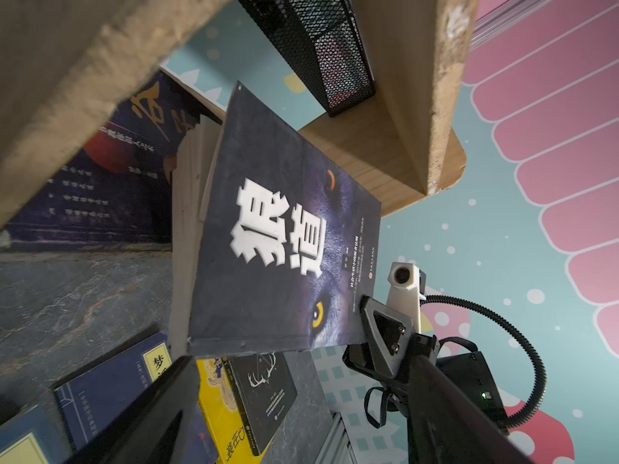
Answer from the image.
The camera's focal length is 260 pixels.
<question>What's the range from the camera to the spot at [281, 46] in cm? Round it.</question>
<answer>29</answer>
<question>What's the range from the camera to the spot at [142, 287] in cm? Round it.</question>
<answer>39</answer>
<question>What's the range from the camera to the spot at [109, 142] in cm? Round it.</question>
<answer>17</answer>
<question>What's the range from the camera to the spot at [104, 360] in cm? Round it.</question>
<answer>31</answer>
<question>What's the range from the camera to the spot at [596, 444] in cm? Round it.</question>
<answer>55</answer>
